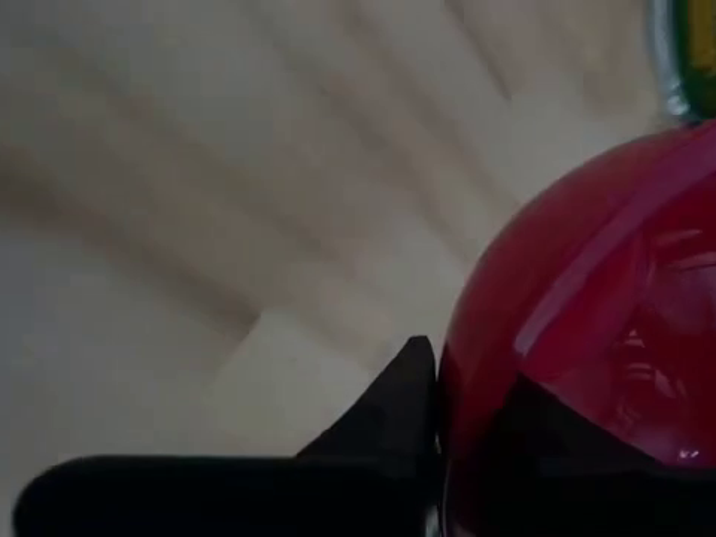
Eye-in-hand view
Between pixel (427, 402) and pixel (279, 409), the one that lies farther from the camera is pixel (279, 409).
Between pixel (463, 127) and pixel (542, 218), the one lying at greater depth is pixel (463, 127).
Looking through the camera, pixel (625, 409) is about 13cm away.
